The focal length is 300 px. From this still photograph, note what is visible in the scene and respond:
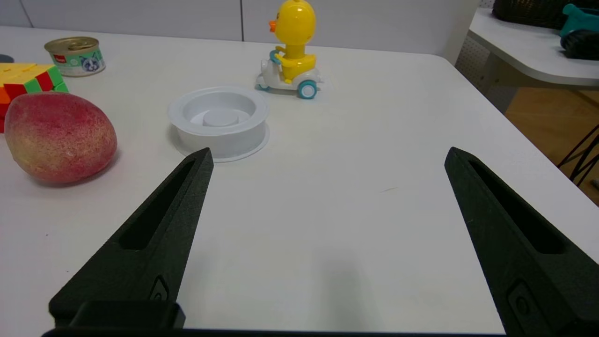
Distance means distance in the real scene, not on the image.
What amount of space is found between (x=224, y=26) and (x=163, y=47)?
0.12 metres

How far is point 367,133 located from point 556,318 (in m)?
0.32

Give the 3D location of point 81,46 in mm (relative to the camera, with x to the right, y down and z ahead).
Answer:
(-313, -176, 426)

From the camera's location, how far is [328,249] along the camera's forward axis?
0.769ft

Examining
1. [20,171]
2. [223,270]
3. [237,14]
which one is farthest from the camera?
[237,14]

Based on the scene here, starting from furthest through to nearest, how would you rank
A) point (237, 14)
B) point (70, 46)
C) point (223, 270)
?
1. point (237, 14)
2. point (70, 46)
3. point (223, 270)

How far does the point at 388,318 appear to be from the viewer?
195 mm

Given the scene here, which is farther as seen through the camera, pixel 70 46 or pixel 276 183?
pixel 70 46

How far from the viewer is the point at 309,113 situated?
0.39 meters

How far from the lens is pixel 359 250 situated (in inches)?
9.27

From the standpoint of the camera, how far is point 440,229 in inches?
10.13

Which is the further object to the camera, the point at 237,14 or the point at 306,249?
the point at 237,14

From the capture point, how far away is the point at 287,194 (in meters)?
0.28

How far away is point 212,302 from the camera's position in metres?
0.20

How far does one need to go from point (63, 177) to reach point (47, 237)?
2.06 inches

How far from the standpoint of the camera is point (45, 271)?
0.20 m

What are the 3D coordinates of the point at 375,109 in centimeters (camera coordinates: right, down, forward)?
(10.1, -8.4, 41.8)

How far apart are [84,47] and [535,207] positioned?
58.7 cm

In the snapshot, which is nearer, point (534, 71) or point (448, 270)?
point (448, 270)

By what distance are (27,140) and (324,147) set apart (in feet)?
0.85

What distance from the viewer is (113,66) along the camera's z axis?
1.532 feet

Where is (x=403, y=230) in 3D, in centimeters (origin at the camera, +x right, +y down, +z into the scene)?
(8.5, 5.1, 25.4)

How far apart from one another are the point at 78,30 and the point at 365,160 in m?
0.63
